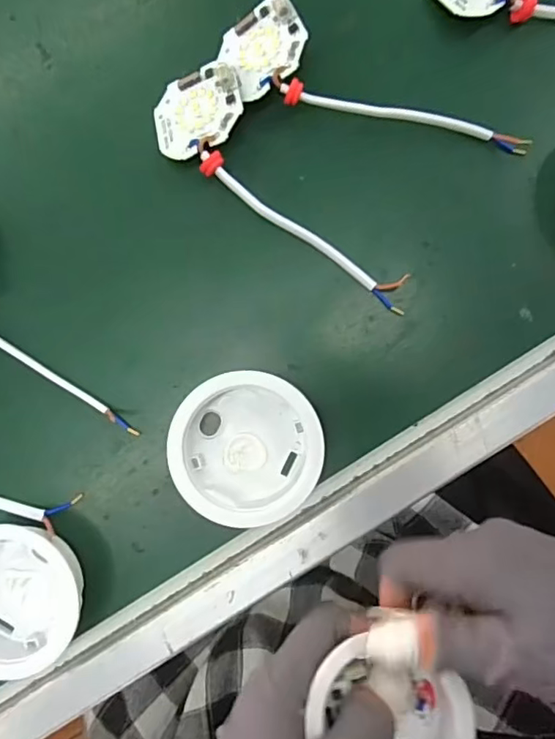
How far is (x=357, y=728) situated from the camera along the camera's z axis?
228mm

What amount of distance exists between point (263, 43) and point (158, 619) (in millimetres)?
295

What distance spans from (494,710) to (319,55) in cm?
36.2

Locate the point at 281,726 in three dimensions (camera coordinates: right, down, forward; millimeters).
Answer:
(2, 145, 227)

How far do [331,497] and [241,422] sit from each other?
0.060 meters

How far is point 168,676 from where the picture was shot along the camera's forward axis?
40.1cm

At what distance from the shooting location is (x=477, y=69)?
282 mm

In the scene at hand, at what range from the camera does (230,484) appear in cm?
28.1

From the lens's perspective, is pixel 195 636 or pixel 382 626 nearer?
pixel 382 626

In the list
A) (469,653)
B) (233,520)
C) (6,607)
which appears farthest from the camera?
(6,607)

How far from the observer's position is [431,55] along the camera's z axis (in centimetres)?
28.3

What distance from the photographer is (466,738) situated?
9.48 inches

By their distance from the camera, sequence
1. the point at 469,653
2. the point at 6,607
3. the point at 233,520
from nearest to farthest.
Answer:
1. the point at 469,653
2. the point at 233,520
3. the point at 6,607

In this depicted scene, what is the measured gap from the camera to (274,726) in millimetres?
227

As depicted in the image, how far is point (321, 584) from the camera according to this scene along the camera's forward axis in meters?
0.410

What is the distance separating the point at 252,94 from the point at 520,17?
0.467 feet

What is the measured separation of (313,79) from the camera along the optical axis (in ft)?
0.902

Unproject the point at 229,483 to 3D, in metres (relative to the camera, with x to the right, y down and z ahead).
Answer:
(-0.024, 0.058, 0.281)

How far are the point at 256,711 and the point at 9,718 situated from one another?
14.3 centimetres

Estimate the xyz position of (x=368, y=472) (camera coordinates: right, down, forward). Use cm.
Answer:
(4.7, 5.3, 28.5)

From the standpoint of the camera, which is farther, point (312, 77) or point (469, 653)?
point (312, 77)

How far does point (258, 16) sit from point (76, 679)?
0.349m

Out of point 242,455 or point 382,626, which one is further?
point 242,455
